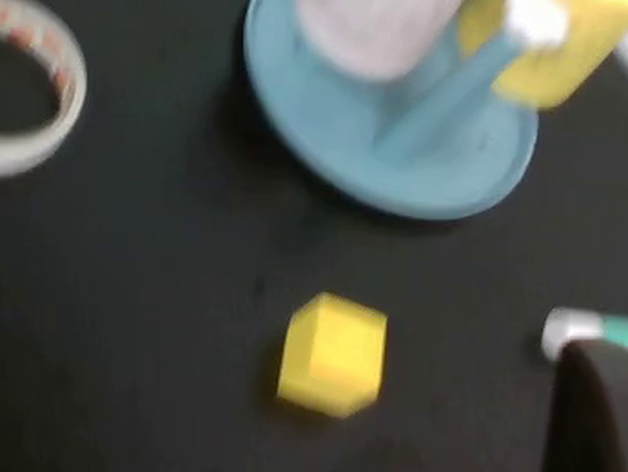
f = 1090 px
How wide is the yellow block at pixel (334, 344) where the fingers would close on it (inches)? 1.7 inches.
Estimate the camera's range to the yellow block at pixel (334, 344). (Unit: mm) 481 millimetres.
